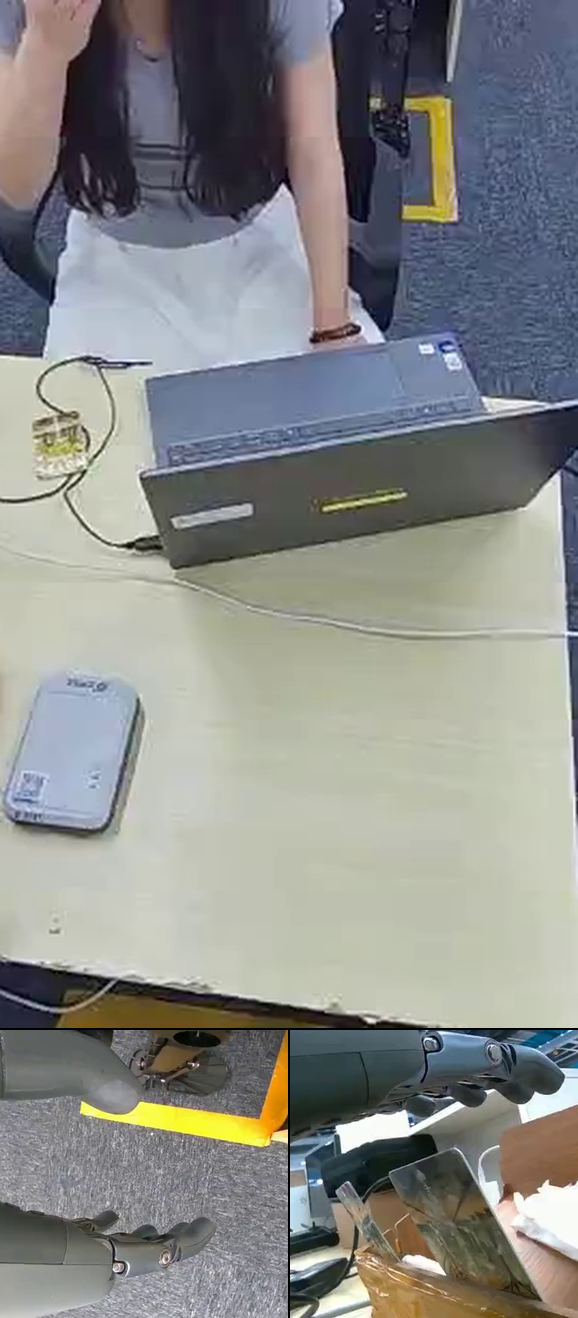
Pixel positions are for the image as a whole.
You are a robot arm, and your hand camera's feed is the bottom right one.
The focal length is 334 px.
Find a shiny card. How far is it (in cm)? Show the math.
Location: (462, 1219)
Opposite edges: (422, 1159), (491, 1287)
Apparent span = √((491 − 422)² + (1287 − 1159)²) = 145 px
Real span ≈ 4.7 cm
Distance from the camera = focal length × real span ÷ apparent span = 334 × 4.7 ÷ 145 = 10.8 cm
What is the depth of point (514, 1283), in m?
0.098
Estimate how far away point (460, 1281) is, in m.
0.123
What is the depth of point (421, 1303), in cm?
15.3
